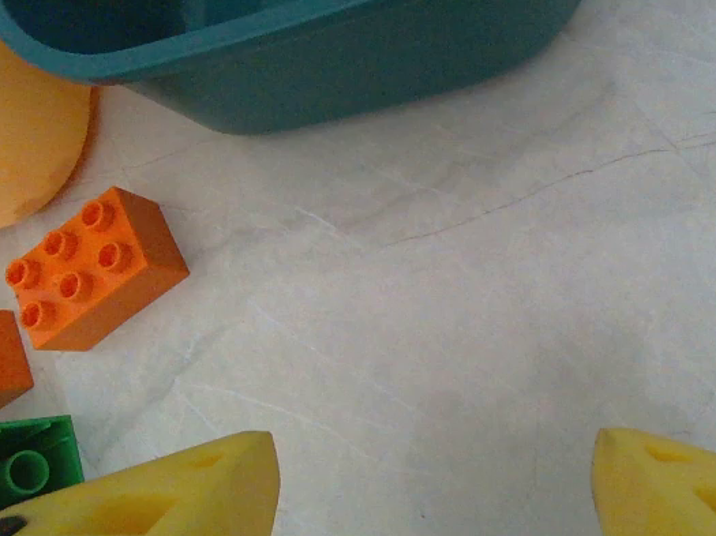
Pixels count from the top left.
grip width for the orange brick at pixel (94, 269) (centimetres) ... 3.6
